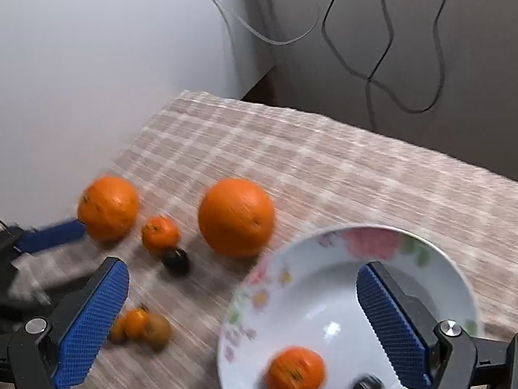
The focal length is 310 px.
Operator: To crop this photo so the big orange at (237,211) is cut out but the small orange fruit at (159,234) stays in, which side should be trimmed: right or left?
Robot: Right
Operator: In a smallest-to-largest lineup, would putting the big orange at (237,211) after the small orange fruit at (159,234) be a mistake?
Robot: No
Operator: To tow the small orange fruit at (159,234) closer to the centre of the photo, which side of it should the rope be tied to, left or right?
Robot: Right
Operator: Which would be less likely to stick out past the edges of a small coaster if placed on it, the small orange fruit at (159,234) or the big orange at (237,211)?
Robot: The small orange fruit
